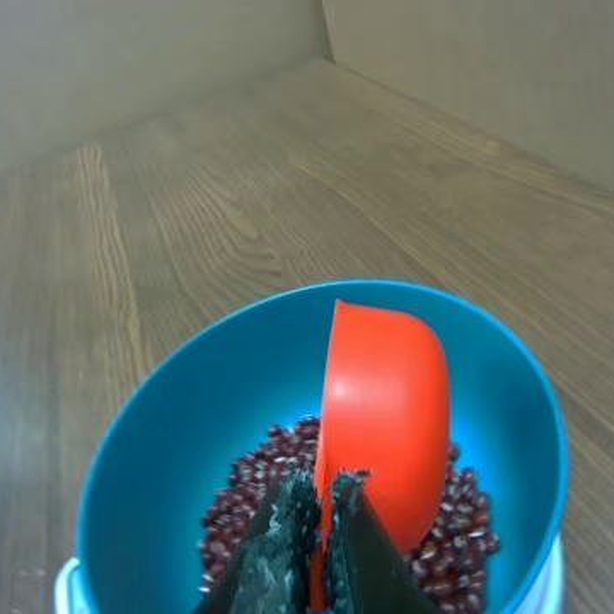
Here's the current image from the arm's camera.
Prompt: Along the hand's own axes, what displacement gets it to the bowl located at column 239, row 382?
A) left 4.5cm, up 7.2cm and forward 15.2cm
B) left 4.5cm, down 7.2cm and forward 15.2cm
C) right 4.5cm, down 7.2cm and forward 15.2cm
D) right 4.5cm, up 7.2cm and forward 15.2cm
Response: B) left 4.5cm, down 7.2cm and forward 15.2cm

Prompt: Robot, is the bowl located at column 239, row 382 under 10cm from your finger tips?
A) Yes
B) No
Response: B) No

